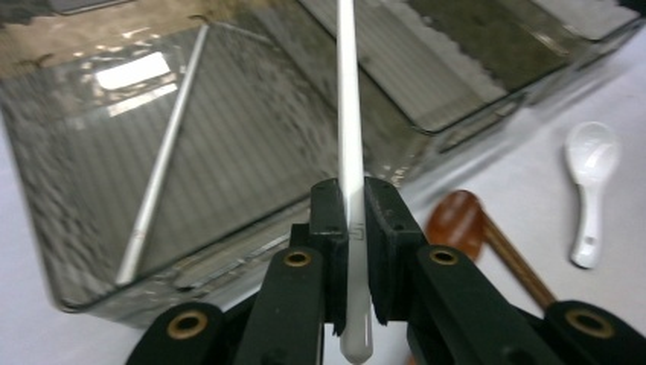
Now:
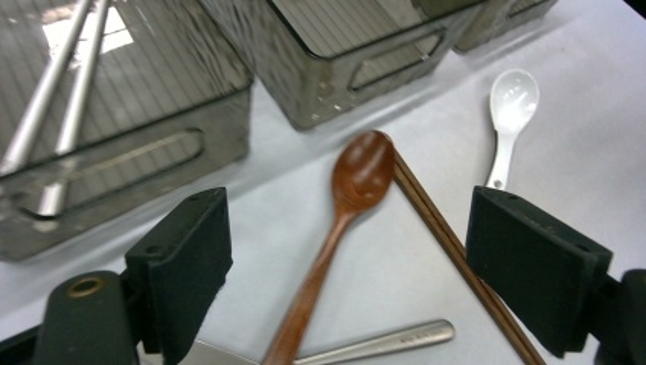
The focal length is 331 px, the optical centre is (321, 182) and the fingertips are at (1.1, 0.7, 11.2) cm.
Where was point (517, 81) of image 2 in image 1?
[595, 133]
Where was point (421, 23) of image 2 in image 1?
[510, 93]
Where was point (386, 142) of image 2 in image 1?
[476, 202]
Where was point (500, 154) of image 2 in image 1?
[588, 209]
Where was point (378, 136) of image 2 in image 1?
[468, 196]
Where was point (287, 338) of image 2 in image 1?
out of view
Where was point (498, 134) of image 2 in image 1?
[583, 188]
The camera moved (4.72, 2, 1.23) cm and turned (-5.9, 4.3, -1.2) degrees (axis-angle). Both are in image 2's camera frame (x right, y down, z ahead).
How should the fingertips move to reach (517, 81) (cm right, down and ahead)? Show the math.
Same point in image 1: (595, 133)
Lens distortion: small
Corrected for the turn = (595, 133) rotated by (5.9, -4.3, 1.2) degrees = (561, 107)
Parallax in x = 561 − 517 = 44 px
Pixels from centre = 561 − 321 = 240 px
Depth = (focal length × move right − pixels from centre × move ahead) ÷ parallax = (331 × 4.72 − 240 × 1.23) ÷ 44 = (1562.32 − 295.2) ÷ 44 = 1267.12 ÷ 44 = 28.8 cm
Right of the camera ≈ 17.2 cm
Down from the camera ≈ -8.9 cm
Offset = (right, down, depth) − fingertips = (17.2, -8.9, 28.8) − (1.1, 0.7, 11.2) = (16.1, -9.6, 17.6) cm
Between the fingers? no
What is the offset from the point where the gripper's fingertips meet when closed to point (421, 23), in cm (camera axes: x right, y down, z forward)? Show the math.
Same point in image 1: (510, 93)
Lens distortion: small
Corrected for the turn = (510, 93) rotated by (5.9, -4.3, 1.2) degrees = (486, 63)
Parallax in x = 486 − 421 = 65 px
Pixels from centre = 486 − 321 = 165 px
Depth = (focal length × move right − pixels from centre × move ahead) ÷ parallax = (331 × 4.72 − 165 × 1.23) ÷ 65 = (1562.32 − 202.95) ÷ 65 = 1359.37 ÷ 65 = 20.9 cm
Right of the camera = (x − centre x) × depth ÷ focal length = (421 − 321) × 20.9 ÷ 331 = 6.3 cm
Down from the camera = (y − centre y) × depth ÷ focal length = (23 − 182) × 20.9 ÷ 331 = -10.0 cm
Offset = (right, down, depth) − fingertips = (6.3, -10.0, 20.9) − (1.1, 0.7, 11.2) = (5.2, -10.7, 9.7) cm
Between the fingers? no
